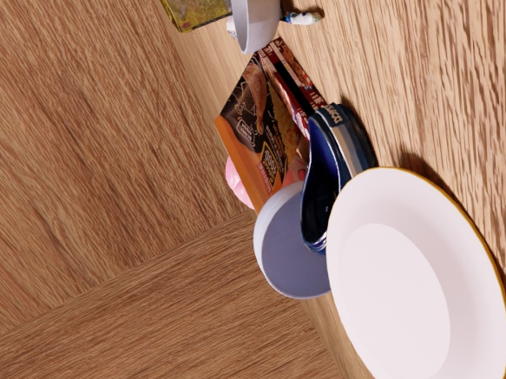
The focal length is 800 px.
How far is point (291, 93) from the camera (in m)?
0.923
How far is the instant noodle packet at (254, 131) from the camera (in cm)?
102.7
